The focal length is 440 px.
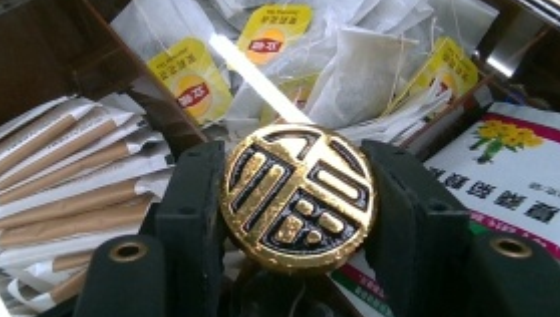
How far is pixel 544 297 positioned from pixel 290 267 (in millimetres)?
38

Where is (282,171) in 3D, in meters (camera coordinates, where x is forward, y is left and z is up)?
(0.089, 0.000, -0.003)

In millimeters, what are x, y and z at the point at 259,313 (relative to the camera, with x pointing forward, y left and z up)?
(107, 5, -38)

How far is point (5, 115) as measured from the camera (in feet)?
0.56

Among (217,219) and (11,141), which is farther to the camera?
(11,141)

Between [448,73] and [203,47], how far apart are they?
0.10 m

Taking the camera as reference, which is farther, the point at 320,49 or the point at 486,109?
the point at 486,109

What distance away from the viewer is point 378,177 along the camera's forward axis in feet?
0.29

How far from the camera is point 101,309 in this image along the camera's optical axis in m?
0.05

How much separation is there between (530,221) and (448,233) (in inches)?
2.71

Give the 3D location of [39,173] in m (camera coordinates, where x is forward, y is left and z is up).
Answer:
(0.137, 0.078, -0.005)

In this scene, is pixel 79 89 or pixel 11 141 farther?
pixel 79 89

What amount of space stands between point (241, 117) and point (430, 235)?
0.08m

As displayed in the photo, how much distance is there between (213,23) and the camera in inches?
6.80

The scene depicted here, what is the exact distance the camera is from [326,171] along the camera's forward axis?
0.09m

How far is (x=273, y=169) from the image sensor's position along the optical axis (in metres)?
0.09

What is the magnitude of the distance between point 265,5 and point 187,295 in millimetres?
130

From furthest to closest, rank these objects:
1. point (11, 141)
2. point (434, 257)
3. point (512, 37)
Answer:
point (512, 37), point (11, 141), point (434, 257)

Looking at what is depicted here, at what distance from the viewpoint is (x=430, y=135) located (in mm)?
159

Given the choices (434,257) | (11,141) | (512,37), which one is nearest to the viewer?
(434,257)

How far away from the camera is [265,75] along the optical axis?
137 mm

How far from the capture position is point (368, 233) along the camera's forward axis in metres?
0.08

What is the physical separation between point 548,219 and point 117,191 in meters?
0.12
